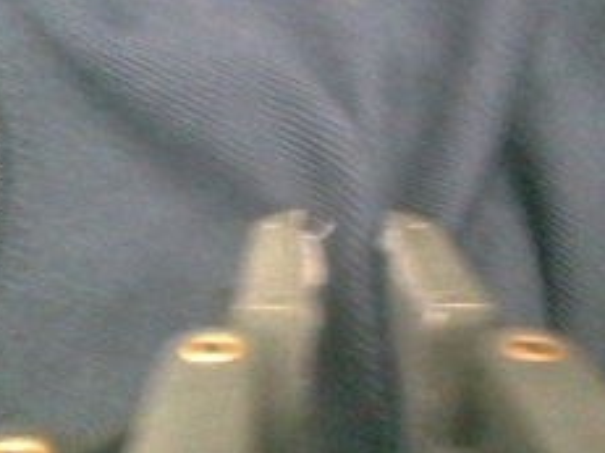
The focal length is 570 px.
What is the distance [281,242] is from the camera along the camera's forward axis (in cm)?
9.6

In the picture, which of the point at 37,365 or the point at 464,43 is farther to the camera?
the point at 464,43

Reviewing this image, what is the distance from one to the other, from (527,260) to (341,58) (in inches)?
2.50

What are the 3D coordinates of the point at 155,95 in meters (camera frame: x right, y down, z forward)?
(-0.032, -0.029, 0.123)

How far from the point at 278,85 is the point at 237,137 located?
1.5cm

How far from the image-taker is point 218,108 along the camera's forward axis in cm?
12.2

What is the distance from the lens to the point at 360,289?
0.109 meters

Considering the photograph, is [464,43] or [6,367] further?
[464,43]

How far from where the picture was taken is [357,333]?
105 millimetres

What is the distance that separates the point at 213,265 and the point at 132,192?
0.025 meters

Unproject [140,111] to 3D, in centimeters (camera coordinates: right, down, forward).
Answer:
(-3.6, -2.5, 12.4)

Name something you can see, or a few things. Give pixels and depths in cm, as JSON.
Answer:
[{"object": "cloth", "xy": [360, 108], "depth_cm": 12.8}]

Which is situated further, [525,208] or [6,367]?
[525,208]

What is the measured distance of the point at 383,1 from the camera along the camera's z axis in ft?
0.486

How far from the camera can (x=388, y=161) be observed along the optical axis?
0.128m

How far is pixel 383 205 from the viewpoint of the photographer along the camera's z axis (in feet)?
0.396

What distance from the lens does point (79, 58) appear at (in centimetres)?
12.7

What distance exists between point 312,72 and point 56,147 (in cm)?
6.0
